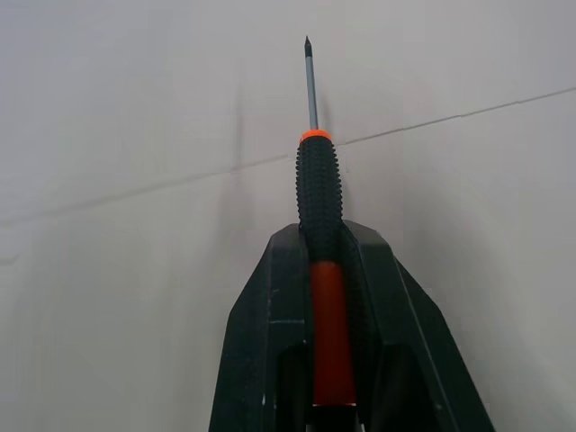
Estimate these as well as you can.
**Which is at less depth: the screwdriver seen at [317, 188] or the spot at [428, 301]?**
spot at [428, 301]

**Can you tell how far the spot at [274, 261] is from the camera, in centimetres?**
7.1

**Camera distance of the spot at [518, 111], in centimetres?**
16.2

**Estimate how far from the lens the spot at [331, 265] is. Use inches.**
3.2

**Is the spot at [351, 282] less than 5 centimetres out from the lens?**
no

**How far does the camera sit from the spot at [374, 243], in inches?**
3.0

